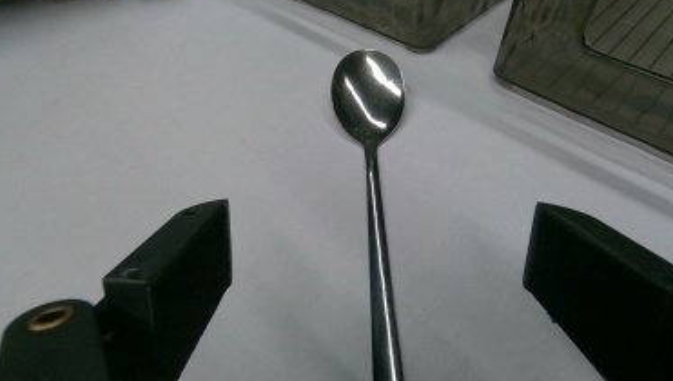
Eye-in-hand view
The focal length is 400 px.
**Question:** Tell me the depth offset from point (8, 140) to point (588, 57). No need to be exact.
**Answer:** -39 mm.

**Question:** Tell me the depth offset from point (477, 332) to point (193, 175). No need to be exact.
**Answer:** 53 mm.

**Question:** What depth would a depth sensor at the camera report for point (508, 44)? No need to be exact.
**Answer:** 188 mm.

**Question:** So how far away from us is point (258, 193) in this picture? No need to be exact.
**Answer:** 168 mm.

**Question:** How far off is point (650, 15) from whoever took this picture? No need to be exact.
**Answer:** 168 mm.

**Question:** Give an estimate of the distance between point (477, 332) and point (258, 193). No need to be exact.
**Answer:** 100 mm.

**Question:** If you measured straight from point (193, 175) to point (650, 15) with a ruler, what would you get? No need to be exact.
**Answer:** 211 mm.

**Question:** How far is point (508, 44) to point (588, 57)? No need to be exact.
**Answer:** 36 mm.

